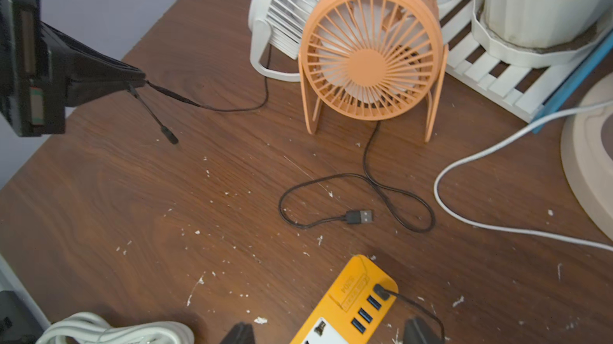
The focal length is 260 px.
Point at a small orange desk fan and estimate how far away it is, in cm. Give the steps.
Location: (374, 51)
Edges: (301, 41), (447, 50)
Apparent size = sqrt((447 - 301)^2 + (50 - 41)^2) = 146 px
True size ≈ 12.7 cm
Depth = focal length * true size / apparent size = 260 * 12.7 / 146 = 22.6 cm
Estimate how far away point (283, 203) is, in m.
0.302
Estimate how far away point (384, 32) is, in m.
0.221
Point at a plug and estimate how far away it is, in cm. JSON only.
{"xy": [356, 216], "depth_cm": 27.2}
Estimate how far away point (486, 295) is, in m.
0.233
